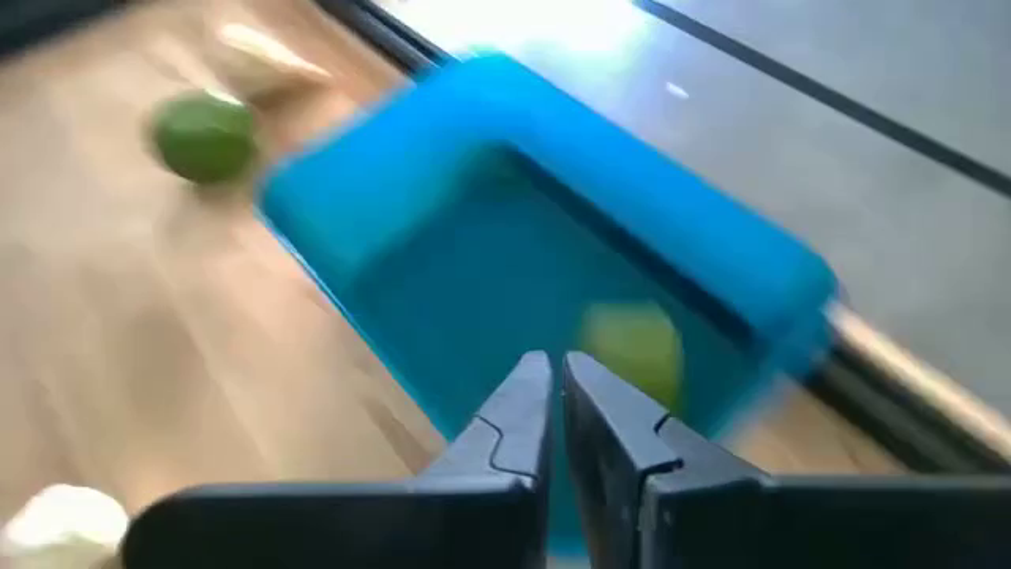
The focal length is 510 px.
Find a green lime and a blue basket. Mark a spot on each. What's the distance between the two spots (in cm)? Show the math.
Green lime: pixel (206, 125), depth ≈ 26.9 cm
Blue basket: pixel (482, 214), depth ≈ 26.6 cm
Offset in the image plane ≈ 15.4 cm
Depth offset = 26.9 − 26.6 = 0.3 cm
Total distance = √(offset in the image plane² + depth offset²) = √(15.4² + 0.3²) = 15.4 cm
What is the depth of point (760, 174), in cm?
107.3
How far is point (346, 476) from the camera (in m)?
0.205
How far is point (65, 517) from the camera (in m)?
0.175
